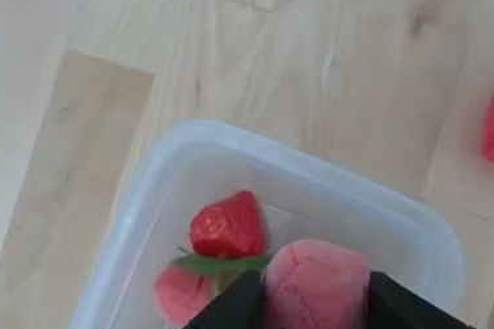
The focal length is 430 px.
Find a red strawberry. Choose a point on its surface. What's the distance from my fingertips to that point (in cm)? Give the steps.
Where the fingertips would meet: at (320, 295), depth ≈ 11.0 cm
Red strawberry: at (227, 226), depth ≈ 17.5 cm
Ahead = object depth - fingertip depth = 17.5 - 11.0 = 6.5 cm
Right of the fingertips ≈ -3.2 cm
Down from the fingertips ≈ -1.7 cm
Straight-line distance = sqrt(ahead^2 + right^2 + down^2) = sqrt(6.5^2 + (-3.2)^2 + (-1.7)^2) = 7.4 cm
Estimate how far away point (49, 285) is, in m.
0.210
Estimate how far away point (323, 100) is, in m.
0.201
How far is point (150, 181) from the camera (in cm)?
15.7
